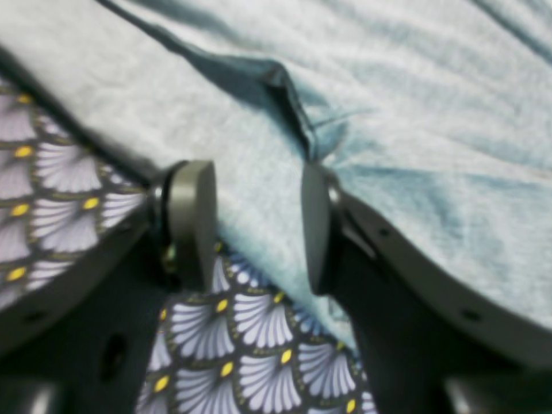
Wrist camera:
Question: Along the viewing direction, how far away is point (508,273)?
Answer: 17.2 cm

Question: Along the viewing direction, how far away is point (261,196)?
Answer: 15.5 cm

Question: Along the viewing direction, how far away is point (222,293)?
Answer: 14.6 cm

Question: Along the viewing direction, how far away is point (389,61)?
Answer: 19.8 cm

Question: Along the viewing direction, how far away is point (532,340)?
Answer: 5.1 cm

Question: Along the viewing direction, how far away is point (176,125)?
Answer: 15.2 cm

